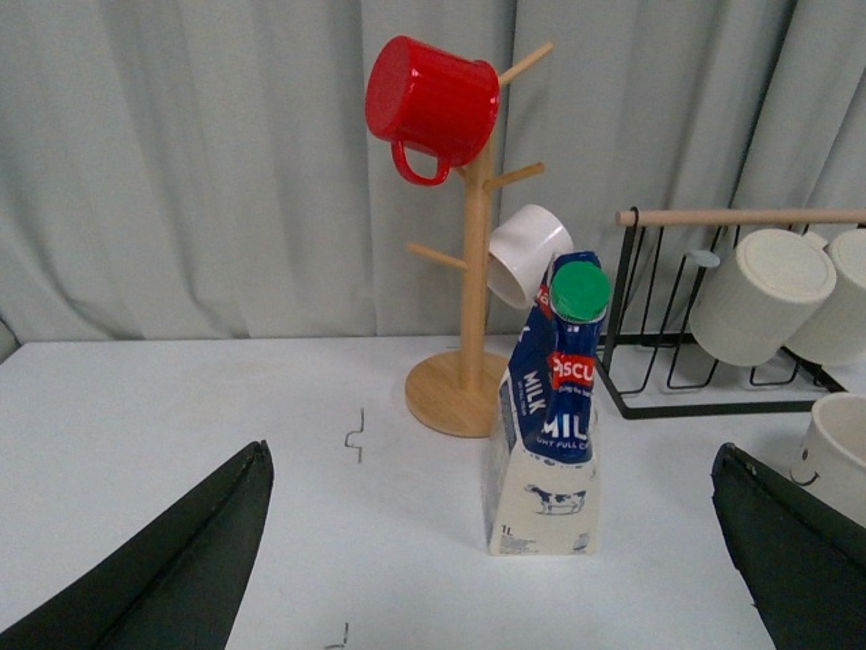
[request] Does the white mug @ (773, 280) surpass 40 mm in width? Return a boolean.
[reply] True
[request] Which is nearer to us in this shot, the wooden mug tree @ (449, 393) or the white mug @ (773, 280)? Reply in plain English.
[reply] The white mug, I think.
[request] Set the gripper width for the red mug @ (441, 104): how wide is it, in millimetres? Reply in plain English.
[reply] Close to 88 mm.
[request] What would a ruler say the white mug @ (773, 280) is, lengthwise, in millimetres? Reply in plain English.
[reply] That's around 125 mm.
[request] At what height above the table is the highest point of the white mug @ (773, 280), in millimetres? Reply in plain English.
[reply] It reaches 168 mm.
